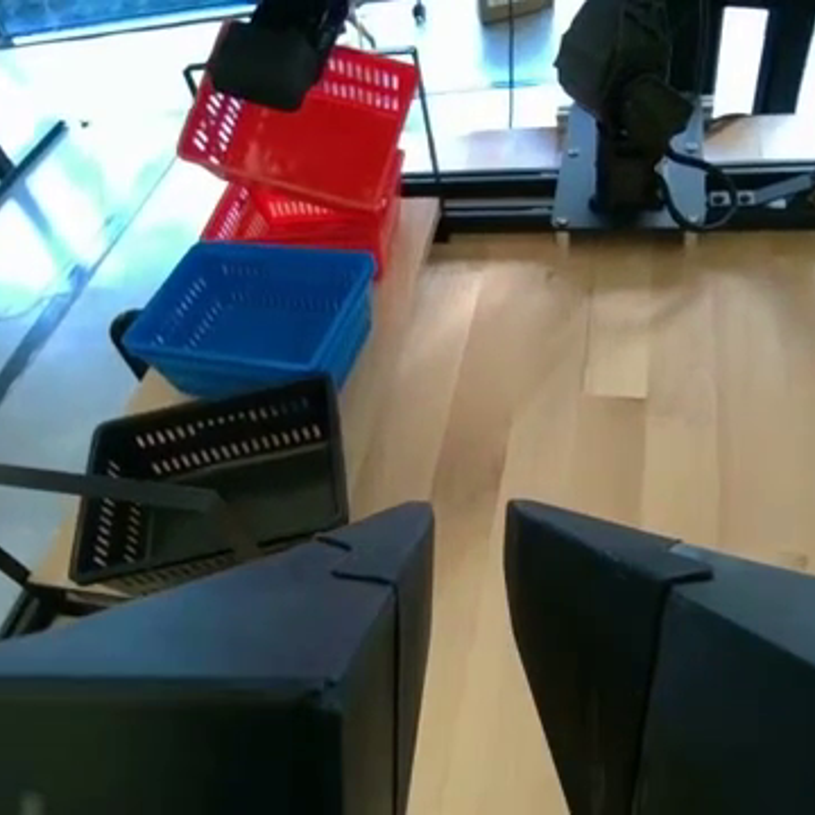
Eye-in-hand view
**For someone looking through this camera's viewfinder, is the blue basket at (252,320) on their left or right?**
left

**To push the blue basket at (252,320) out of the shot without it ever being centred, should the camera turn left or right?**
right

